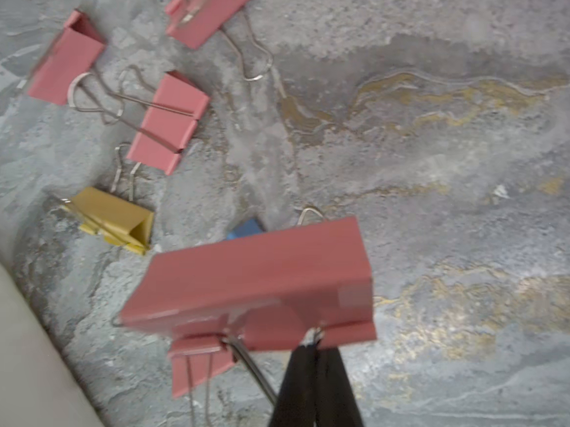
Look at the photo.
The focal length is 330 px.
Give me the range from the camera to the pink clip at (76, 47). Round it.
0.19m
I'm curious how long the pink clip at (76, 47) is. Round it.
0.05m
